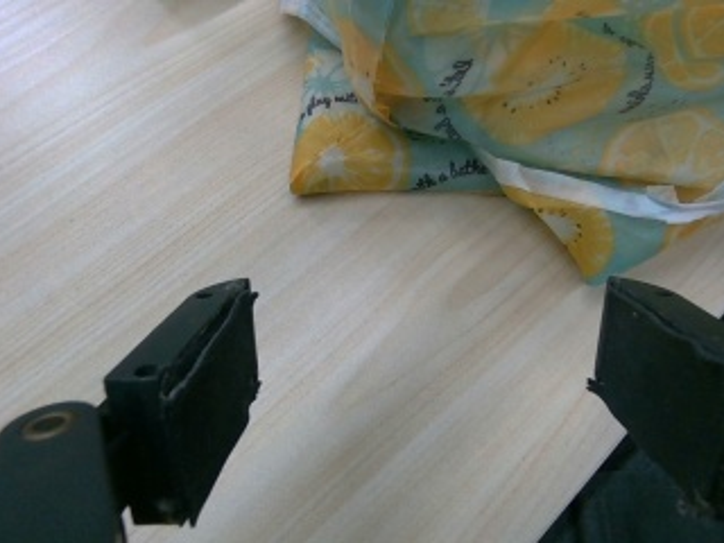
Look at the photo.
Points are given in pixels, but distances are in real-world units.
What is the Euclidean distance between the spot at pixel (78,311) and the spot at pixel (290,127)? Tell me briefly. That's roughly 100 millimetres.
Give the 3D distance separating the spot at pixel (419,53) and the spot at pixel (695,247). Tell me briefly. About 122 millimetres.
how far is it the spot at pixel (12,191) to the spot at pixel (401,483)
Tell me briefly. Straight line: 174 millimetres.
Give me the range from the camera to the spot at pixel (290,127). Tell me briefly. Close to 195 millimetres.
Along the optical axis, what's the offset from the spot at pixel (467,492) to the spot at pixel (78,311)? Tell me briefly. Around 28 millimetres, I think.
Please determine whether the spot at pixel (419,53) is closer to the camera than the spot at pixel (695,247). yes
